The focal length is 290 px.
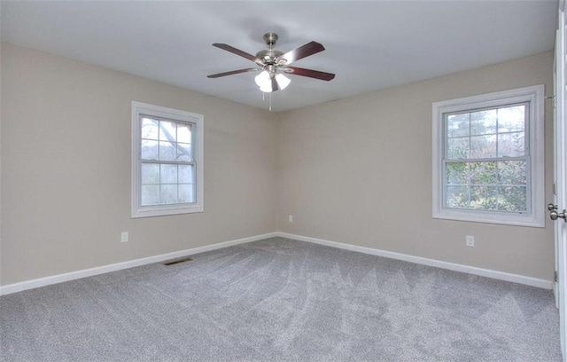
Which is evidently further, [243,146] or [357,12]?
[243,146]

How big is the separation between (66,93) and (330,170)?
145 inches

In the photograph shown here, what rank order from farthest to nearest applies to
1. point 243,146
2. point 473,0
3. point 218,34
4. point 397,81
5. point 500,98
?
point 243,146 > point 397,81 > point 500,98 > point 218,34 > point 473,0

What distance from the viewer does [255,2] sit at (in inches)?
87.2

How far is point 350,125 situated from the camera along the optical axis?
4.62 metres

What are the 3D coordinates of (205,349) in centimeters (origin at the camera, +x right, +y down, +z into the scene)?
(-53, 113, 195)

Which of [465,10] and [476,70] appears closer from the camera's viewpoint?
[465,10]

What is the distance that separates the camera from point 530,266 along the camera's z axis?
10.1 ft

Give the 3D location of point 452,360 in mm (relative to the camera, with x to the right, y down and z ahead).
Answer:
(1065, 1133, 1828)

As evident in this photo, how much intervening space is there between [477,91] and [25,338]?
16.0ft

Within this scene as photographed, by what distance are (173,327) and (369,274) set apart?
221 cm

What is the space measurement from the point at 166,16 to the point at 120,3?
0.33 metres

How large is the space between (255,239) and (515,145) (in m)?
3.97

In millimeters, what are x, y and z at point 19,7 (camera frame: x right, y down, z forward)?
(-2087, -1367, 2285)

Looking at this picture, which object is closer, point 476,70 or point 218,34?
point 218,34

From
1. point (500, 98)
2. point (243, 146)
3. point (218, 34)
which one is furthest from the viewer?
point (243, 146)

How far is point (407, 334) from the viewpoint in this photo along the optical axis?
2115mm

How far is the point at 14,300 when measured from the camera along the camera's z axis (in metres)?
2.67

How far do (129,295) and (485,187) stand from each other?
13.4 ft

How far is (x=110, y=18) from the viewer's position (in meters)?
2.43

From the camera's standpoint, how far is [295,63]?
3.38m

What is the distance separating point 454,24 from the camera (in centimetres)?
250

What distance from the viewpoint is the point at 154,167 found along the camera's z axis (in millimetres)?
4012
